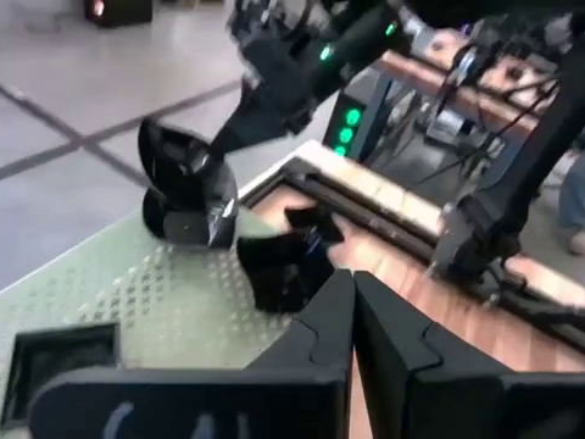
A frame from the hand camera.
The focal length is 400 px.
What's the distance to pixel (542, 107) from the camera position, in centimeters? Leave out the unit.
145.4
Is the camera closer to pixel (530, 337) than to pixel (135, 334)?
nope
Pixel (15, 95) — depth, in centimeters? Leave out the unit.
201.9
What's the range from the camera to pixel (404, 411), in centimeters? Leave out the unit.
6.3
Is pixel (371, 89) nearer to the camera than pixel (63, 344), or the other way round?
pixel (63, 344)
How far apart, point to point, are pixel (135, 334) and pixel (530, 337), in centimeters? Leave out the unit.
58.3
